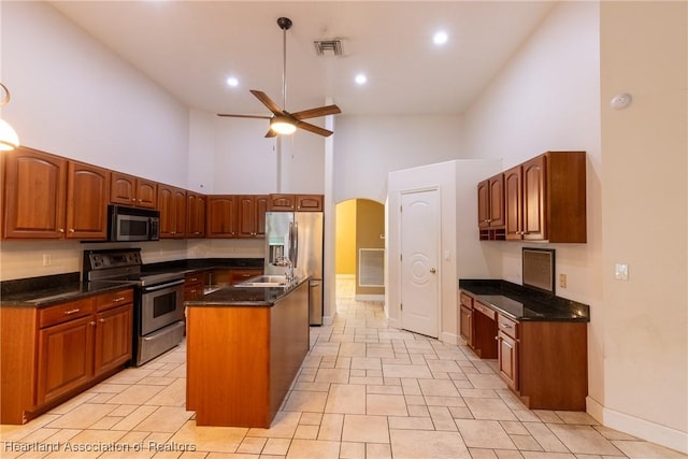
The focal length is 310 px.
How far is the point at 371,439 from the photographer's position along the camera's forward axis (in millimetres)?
2244

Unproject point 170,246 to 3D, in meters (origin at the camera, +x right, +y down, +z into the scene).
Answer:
(-2.84, 0.28, 5.12)

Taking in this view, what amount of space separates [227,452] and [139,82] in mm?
4672

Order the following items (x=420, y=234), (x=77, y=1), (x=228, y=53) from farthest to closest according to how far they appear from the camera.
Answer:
(x=420, y=234)
(x=228, y=53)
(x=77, y=1)

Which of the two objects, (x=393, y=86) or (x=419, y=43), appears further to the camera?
(x=393, y=86)

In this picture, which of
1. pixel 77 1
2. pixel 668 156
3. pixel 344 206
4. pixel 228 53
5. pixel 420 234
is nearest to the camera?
pixel 668 156

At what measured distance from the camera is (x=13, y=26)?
2.80 meters

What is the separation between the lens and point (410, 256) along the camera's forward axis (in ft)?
16.0

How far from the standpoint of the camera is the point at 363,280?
7379mm

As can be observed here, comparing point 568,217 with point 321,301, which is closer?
point 568,217

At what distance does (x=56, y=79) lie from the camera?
319 centimetres

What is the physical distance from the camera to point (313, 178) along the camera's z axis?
19.2ft

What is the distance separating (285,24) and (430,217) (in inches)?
120

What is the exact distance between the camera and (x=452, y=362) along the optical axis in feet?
12.0

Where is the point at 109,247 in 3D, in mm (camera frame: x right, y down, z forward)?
(-2892, 225, 3854)

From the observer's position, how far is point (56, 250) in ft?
10.4

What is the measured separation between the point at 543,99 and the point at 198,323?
12.9ft

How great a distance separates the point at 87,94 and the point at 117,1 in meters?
1.09

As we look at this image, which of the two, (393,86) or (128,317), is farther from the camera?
(393,86)

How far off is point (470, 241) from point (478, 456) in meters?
2.70

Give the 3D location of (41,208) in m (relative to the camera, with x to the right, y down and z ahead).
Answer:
(-2.68, -0.19, 2.77)

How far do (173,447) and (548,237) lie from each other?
3.29m

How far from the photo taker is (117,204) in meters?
3.66
